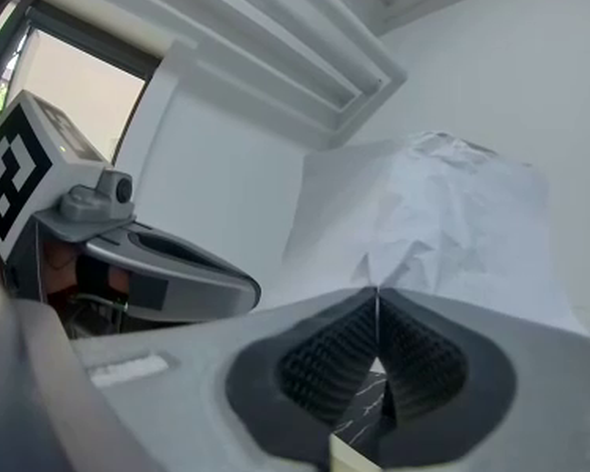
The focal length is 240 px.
- Tell me if point (291,3) is beyond 50cm from the camera.
A. No
B. Yes
- B.
- What's the camera depth reading for point (504,129)?
A. 60.5cm
B. 122.7cm
- A.
- How distant is point (172,165) from point (504,129)?
A. 143.3cm
B. 82.5cm
- A.
- distance camera point (269,258)
A. 138.7cm
B. 371.7cm
C. 227.1cm
D. 608.4cm
- A.
- How far does the camera sit from point (332,101)?
A. 75.3cm
B. 38.9cm
C. 145.7cm
- C.
